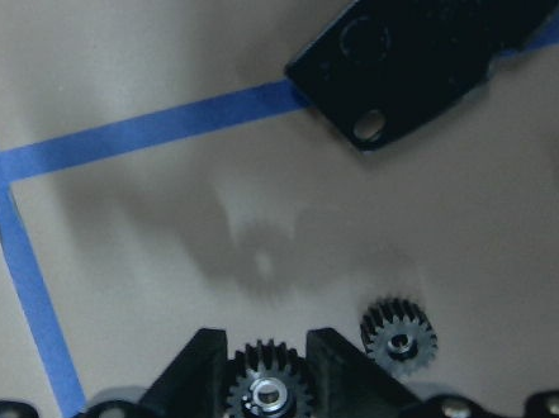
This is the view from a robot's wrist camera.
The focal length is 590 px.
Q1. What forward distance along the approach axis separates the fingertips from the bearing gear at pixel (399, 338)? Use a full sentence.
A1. In the pointing direction, the distance still to close between the jaws and the bearing gear at pixel (399, 338) is 2.3 cm.

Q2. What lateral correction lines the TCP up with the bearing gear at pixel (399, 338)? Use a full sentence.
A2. I need to move sideways to line up with the bearing gear at pixel (399, 338), and the move is 4.4 cm right.

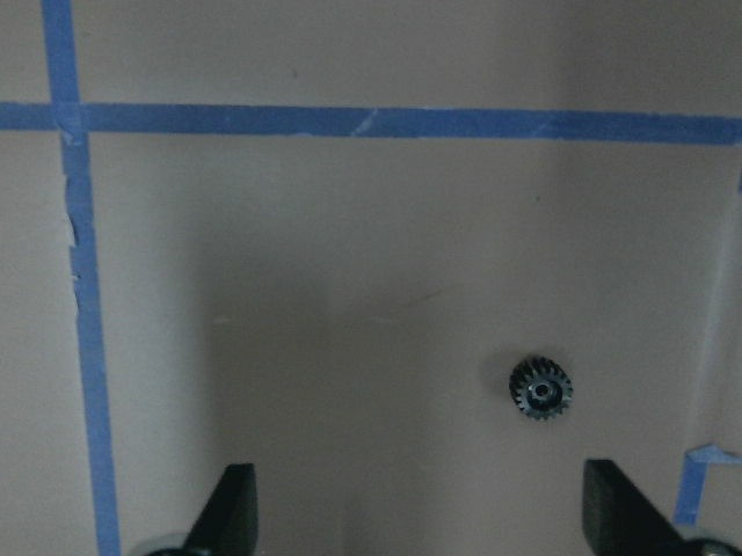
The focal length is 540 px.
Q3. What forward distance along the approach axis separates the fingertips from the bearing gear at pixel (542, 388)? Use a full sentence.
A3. In the pointing direction, the distance still to close between the jaws and the bearing gear at pixel (542, 388) is 3.5 cm.

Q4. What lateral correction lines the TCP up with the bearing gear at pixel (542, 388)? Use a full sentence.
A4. I need to move sideways to line up with the bearing gear at pixel (542, 388), and the move is 4.8 cm right.

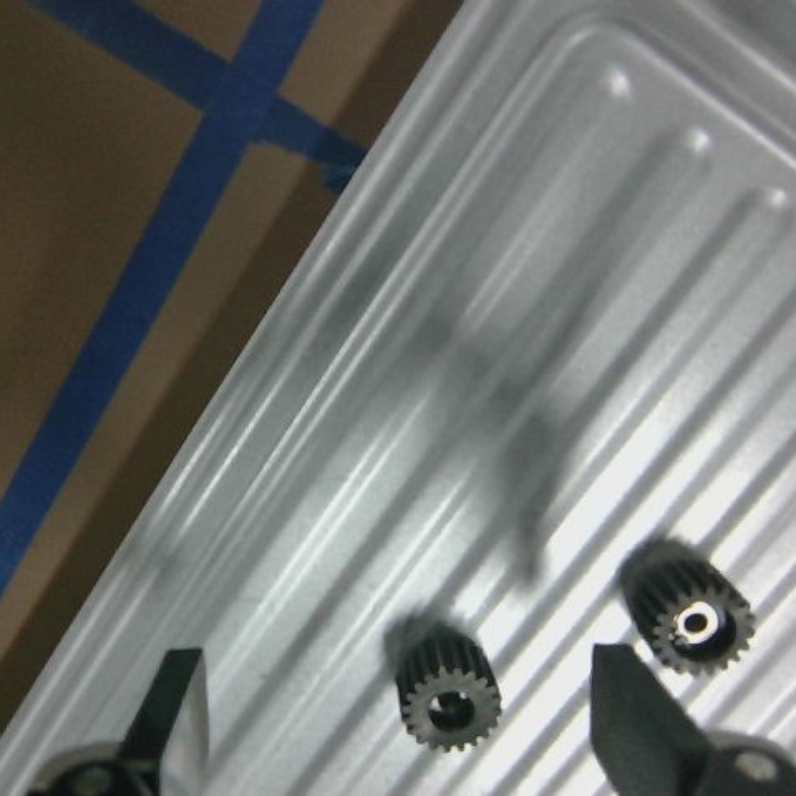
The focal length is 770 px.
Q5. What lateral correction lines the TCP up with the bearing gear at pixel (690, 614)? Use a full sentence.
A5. I need to move sideways to line up with the bearing gear at pixel (690, 614), and the move is 6.0 cm right.

